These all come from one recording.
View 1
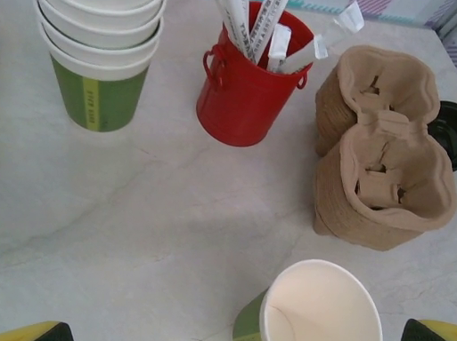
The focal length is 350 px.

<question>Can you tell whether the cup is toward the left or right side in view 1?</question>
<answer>right</answer>
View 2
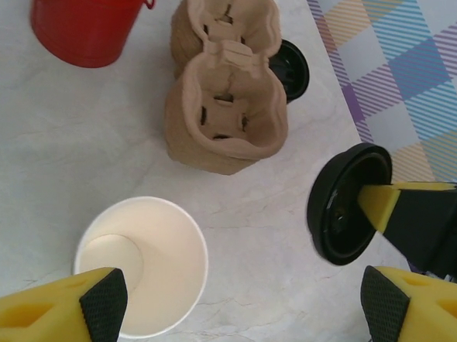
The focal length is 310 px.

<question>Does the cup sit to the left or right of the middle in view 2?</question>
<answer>left</answer>
